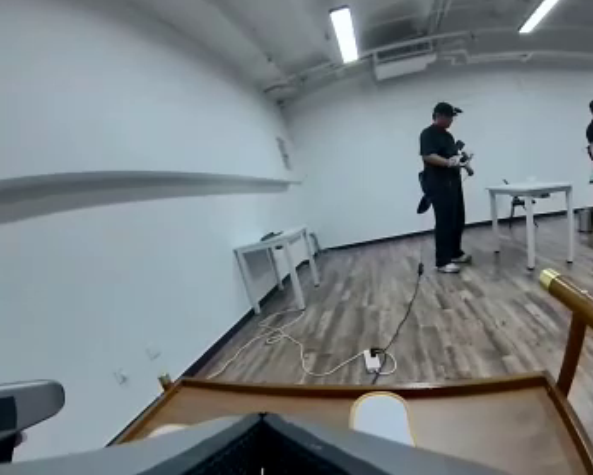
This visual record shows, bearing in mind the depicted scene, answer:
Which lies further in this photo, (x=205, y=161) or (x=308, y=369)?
(x=205, y=161)

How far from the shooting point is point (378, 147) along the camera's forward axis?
14.632 ft

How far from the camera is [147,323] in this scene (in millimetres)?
1394

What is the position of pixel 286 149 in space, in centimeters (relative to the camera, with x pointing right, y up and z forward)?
(-16.1, 154.9, 455.5)

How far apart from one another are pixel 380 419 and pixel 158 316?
160.7 centimetres

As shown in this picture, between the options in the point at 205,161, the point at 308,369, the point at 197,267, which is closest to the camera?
the point at 308,369

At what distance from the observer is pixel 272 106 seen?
441.6 cm

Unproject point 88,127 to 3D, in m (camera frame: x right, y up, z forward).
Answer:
(-1.183, 0.710, 1.228)

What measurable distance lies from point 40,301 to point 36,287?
6.7 cm

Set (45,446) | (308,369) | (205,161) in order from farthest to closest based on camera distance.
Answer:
(205,161) → (308,369) → (45,446)

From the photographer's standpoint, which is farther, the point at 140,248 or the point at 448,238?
the point at 448,238

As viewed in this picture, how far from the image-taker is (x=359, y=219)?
15.490 feet

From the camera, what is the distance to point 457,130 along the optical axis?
4007mm

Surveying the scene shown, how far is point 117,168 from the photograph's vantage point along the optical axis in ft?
4.53

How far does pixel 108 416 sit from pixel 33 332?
1.998ft

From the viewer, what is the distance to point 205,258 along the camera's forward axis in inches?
82.60

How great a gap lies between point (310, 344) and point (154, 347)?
108.8 cm

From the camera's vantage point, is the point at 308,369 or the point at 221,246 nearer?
the point at 308,369

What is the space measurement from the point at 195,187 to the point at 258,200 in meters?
1.18

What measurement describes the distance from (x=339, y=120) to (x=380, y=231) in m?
2.10

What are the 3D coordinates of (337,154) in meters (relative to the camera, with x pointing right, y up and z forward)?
(0.741, 1.493, 4.691)

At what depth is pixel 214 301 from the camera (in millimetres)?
2064

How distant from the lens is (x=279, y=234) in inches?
106.43
